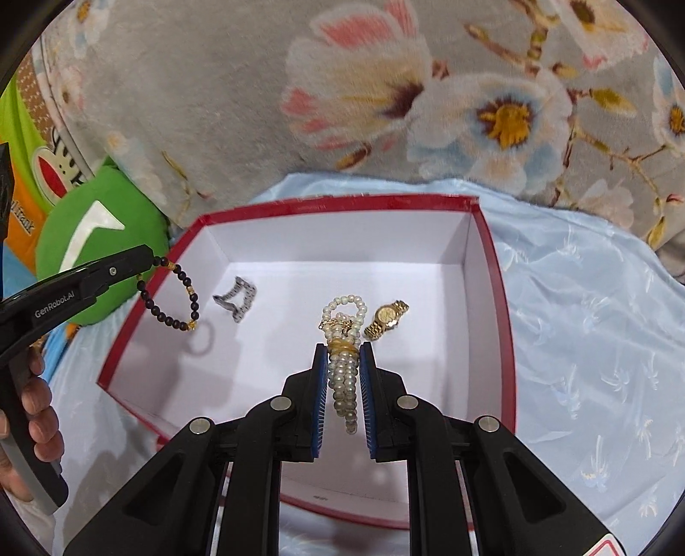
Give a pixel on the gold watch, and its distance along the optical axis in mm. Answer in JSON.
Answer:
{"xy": [385, 318], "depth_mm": 241}

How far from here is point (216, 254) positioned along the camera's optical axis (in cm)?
33.6

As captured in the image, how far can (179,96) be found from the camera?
232 millimetres

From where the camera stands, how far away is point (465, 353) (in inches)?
8.36

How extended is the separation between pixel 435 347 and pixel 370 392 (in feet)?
0.51

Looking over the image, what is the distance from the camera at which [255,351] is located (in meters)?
0.26

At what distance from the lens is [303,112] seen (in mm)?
260

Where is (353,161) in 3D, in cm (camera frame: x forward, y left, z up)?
(31.3, -1.2, 16.1)

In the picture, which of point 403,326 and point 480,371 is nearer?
point 480,371

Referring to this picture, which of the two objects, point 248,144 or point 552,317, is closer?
point 552,317

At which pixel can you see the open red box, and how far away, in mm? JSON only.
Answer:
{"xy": [492, 273], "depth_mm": 166}

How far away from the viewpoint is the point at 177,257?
0.891 ft

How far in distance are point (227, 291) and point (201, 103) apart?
260 millimetres

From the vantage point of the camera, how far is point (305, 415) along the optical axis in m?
0.08

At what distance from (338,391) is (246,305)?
0.22m

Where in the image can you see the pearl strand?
[344,380]

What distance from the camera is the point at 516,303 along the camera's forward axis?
236 mm

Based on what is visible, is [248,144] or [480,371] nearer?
[480,371]

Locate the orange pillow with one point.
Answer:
(26,214)

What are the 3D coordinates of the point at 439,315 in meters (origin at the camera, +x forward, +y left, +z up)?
(0.243, -0.091, -0.027)

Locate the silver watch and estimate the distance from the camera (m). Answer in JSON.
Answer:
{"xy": [237, 301], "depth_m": 0.306}

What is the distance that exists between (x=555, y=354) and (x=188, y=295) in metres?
0.42
